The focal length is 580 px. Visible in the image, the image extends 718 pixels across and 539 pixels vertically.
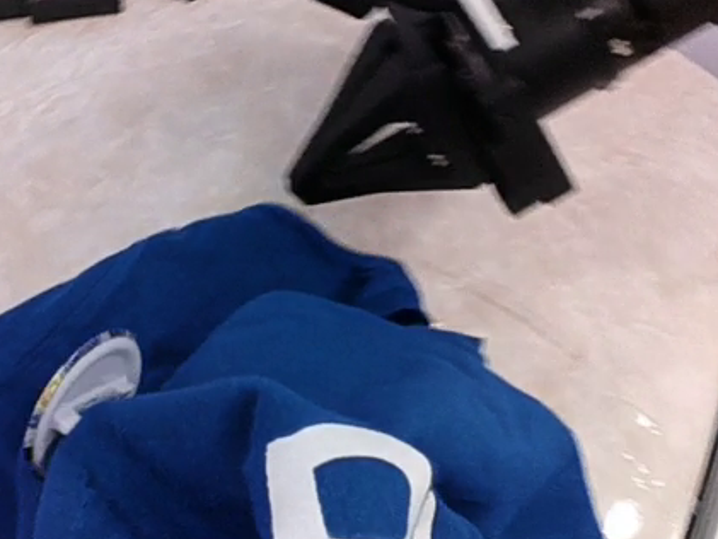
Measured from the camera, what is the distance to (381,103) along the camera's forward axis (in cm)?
20.9

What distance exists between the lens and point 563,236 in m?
0.331

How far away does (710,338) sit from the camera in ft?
1.012

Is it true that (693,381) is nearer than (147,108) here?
Yes

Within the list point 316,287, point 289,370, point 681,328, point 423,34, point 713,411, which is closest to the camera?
point 289,370

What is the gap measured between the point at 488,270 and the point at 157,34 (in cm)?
26.6

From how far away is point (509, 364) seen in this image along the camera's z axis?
0.274 m

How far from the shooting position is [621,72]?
193mm

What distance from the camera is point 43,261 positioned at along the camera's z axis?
0.836 ft

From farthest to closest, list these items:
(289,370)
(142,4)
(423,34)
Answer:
(142,4)
(423,34)
(289,370)

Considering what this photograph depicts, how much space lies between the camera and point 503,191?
0.213m

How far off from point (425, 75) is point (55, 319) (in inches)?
6.55

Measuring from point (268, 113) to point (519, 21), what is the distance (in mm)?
190

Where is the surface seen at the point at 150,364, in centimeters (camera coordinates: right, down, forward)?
(-7.6, 3.5, 20.8)

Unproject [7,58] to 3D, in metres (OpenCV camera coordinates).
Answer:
(-0.232, -0.140, 0.332)

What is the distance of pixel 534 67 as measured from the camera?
0.188 m

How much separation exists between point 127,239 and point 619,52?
228 mm

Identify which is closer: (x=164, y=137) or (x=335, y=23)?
(x=164, y=137)

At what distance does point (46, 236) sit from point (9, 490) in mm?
133

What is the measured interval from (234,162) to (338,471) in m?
0.258

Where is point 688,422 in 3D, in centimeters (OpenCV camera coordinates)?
(17.2, 7.9, 27.3)

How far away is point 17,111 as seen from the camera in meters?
0.306

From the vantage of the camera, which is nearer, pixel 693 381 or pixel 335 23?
pixel 693 381
